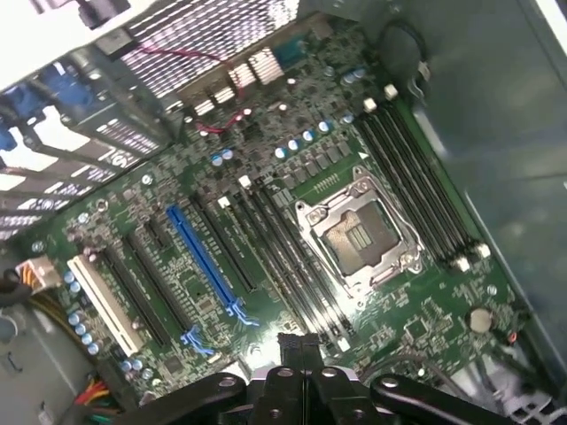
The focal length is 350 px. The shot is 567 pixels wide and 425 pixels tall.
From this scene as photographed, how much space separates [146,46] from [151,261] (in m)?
0.17

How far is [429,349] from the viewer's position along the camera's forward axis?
294mm

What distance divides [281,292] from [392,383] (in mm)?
185

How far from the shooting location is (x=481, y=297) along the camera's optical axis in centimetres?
29.6

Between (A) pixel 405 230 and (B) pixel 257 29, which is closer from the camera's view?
(B) pixel 257 29

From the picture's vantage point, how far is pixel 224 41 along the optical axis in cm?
21.7

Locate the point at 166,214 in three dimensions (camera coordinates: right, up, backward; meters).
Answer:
(-0.091, 0.001, -0.274)

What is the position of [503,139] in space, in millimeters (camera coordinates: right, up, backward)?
(138, 48, -216)

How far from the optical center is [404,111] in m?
0.29

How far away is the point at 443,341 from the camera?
0.29 meters

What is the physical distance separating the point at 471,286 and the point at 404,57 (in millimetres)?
195

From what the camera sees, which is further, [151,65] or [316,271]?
[316,271]

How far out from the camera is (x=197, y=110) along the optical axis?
0.26m

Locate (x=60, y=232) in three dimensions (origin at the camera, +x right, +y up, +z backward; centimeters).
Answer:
(-17.7, -1.3, -27.5)

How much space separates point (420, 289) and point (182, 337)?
0.20 meters

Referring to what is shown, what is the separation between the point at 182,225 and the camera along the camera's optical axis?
0.888ft

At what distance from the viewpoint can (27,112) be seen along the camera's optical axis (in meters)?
0.16

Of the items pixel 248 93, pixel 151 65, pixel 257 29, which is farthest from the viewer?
pixel 248 93

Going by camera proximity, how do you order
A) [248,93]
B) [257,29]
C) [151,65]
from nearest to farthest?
[151,65]
[257,29]
[248,93]

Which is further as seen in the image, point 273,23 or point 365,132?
point 365,132

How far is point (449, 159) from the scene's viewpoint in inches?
11.10

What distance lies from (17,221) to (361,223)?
0.26 metres

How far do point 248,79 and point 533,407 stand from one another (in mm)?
366
